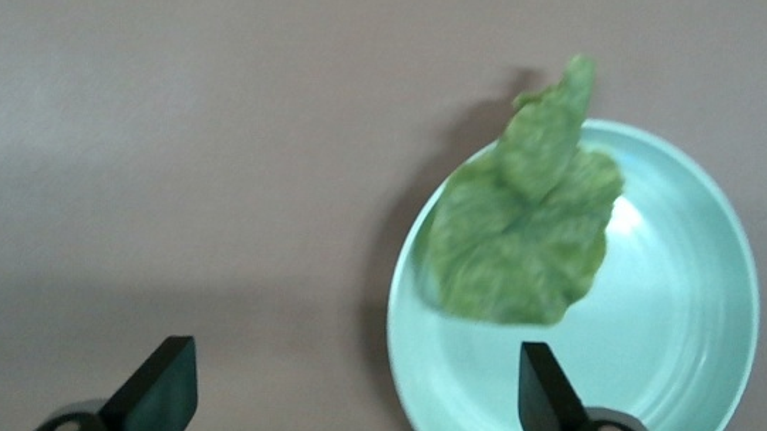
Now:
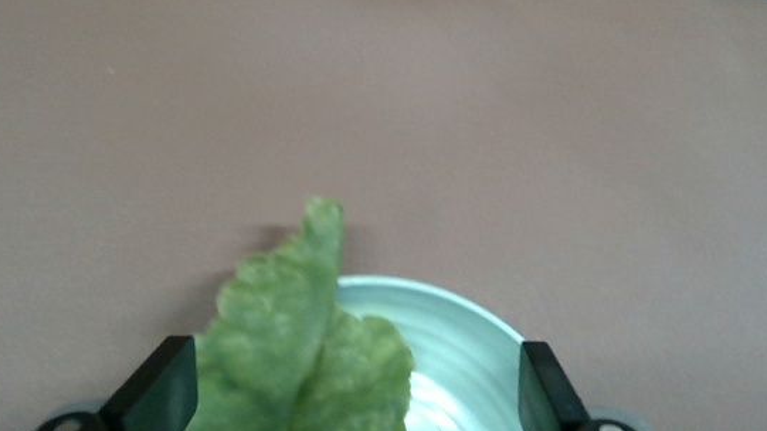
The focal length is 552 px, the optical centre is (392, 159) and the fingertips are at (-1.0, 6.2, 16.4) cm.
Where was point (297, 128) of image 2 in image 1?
out of view
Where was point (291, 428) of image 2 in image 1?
[530, 218]
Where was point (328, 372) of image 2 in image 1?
[562, 186]
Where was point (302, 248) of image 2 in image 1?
[562, 95]
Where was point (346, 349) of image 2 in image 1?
[575, 172]
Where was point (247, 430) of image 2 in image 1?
[507, 214]
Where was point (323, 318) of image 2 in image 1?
[570, 149]
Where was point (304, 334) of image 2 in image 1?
[558, 159]
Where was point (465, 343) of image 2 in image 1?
[665, 182]
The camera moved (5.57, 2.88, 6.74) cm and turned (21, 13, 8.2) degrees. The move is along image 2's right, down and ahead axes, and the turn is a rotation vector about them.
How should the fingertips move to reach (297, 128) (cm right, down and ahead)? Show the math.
Same point in image 1: out of view, so can't triangulate
Depth by eye ≈ 26.4 cm
Right of the camera = (x - centre x) · depth / focal length = (297 - 392) · 26.4 / 552 = -4.5 cm
Down from the camera = (y - centre y) · depth / focal length = (128 - 159) · 26.4 / 552 = -1.5 cm
Offset = (right, down, depth) - fingertips = (-4.5, -1.5, 26.4) - (-1.0, 6.2, 16.4) = (-3.5, -7.7, 10.0) cm
Would the fingertips close on that exact spot? no
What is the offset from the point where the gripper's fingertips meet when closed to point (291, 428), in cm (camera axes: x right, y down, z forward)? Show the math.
Same point in image 1: (530, 218)
Lens distortion: small
With the camera's turn undone = (530, 218) rotated by (-21, -13, -8.2) degrees = (432, 422)
Disparity in x = 432 - 291 = 141 px
Pixels from centre = 432 - 392 = 40 px
Depth = (focal length · move right - pixels from centre · move ahead) / disparity = (552 · 5.57 - 40 · 6.74) / 141 = (3074.64 - 269.6) / 141 = 2805.04 / 141 = 19.9 cm
Right of the camera = (x - centre x) · depth / focal length = (291 - 392) · 19.9 / 552 = -3.6 cm
Down from the camera = (y - centre y) · depth / focal length = (428 - 159) · 19.9 / 552 = 9.7 cm
Offset = (right, down, depth) - fingertips = (-3.6, 9.7, 19.9) - (-1.0, 6.2, 16.4) = (-2.6, 3.5, 3.5) cm
Would the fingertips close on that exact spot? no
